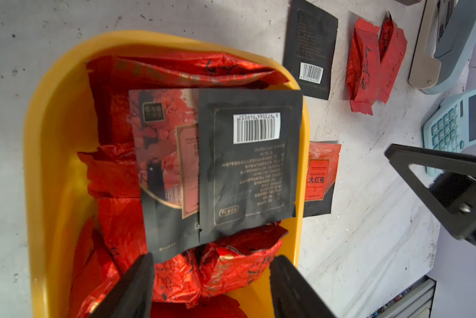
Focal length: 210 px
Q: The gripper needs to line up with the black barcode tea bag at 248,120; what side-to-side move does that take?
A: 2.0 cm to the right.
Q: What advance is still needed to bring the fingertips level with the black barcode tea bag at 248,120?
A: 6.1 cm.
